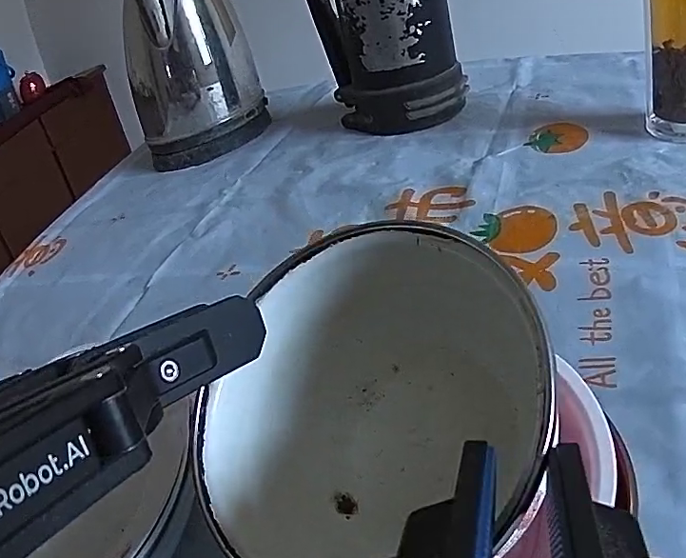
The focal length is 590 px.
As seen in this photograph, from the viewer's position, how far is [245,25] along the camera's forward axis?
201.0 cm

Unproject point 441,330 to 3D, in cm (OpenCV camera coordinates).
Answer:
(2.7, 1.4, 16.1)

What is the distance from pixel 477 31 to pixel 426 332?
178.5cm

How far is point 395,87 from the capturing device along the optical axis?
0.539 meters

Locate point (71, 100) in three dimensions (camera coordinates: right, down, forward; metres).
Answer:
(-1.213, -0.747, 2.254)

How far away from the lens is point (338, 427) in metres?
0.174

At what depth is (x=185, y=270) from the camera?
0.457 metres

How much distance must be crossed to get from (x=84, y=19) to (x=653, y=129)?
8.392ft

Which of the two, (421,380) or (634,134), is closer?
(421,380)

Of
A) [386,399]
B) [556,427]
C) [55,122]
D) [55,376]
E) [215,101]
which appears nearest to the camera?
[556,427]

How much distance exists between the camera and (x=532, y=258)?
342 millimetres

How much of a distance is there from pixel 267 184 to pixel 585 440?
43.8 cm

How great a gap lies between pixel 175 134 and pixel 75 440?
62.3cm

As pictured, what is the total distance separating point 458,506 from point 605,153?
16.10 inches

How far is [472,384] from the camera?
0.494 ft

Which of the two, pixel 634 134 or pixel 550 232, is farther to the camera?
pixel 634 134

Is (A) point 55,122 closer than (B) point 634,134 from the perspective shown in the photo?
No

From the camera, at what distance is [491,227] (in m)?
0.382

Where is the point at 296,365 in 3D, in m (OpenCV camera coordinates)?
(-0.015, 0.026, 0.178)

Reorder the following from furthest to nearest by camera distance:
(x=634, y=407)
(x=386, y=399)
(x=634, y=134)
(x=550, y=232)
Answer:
(x=634, y=134) → (x=550, y=232) → (x=634, y=407) → (x=386, y=399)

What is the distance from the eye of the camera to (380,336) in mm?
173

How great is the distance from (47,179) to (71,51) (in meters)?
0.671

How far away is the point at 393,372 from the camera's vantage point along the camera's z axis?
17.1cm
